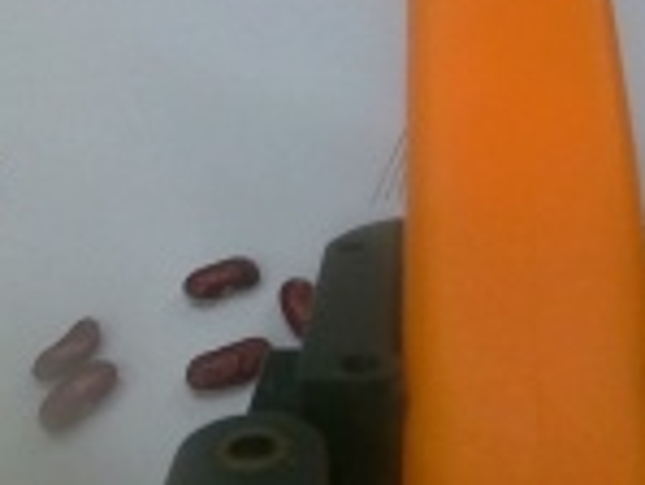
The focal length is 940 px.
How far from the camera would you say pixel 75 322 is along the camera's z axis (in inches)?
8.08

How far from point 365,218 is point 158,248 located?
0.047 metres

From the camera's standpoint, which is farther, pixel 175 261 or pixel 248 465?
pixel 175 261

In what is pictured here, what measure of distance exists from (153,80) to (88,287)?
0.208 ft

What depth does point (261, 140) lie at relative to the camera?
23.0 cm

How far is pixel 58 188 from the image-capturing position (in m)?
0.228

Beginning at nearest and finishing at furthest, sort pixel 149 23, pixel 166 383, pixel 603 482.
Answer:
pixel 603 482 → pixel 166 383 → pixel 149 23

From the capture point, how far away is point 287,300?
7.85 inches

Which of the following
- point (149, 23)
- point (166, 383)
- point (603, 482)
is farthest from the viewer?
point (149, 23)

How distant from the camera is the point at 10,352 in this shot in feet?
0.665

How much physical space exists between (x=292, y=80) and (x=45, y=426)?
4.08 inches

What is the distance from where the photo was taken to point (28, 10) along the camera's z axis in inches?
10.56

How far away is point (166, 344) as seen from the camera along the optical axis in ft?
0.654

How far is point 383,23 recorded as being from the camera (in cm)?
25.0

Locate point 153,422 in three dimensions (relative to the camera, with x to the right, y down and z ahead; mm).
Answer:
(-33, 36, 189)

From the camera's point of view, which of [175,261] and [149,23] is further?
[149,23]

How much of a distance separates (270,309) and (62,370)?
0.044 meters

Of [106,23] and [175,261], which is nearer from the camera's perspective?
[175,261]

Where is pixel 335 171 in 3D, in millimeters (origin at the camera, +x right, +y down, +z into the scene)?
(4, -17, 222)

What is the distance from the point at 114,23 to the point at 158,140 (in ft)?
0.154

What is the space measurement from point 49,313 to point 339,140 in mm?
77

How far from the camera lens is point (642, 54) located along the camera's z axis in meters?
0.234

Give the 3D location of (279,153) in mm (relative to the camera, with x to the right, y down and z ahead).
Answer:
(-10, -21, 227)
